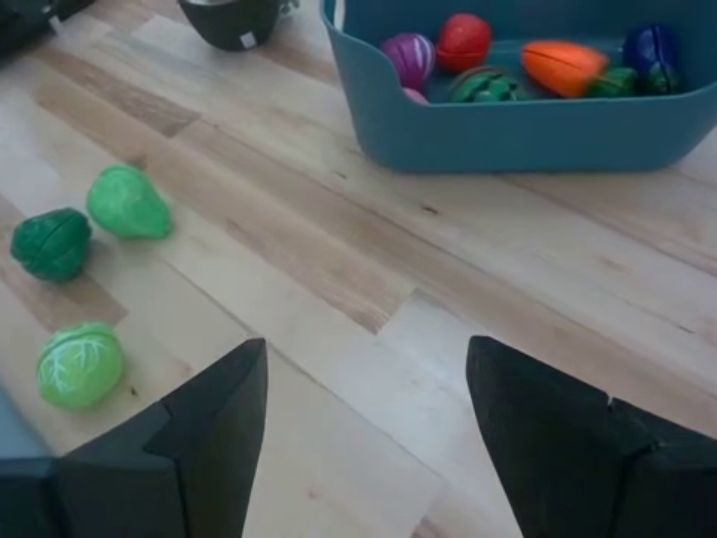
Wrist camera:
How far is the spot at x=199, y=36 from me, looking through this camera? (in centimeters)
about 51.2 cm
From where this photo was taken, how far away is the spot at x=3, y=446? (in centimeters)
about 26.4 cm
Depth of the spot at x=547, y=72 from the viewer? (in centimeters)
about 38.9 cm
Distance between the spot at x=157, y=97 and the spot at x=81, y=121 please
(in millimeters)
about 77 mm
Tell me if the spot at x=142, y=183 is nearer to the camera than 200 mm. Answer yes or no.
no
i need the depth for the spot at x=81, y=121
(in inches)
about 17.6 in
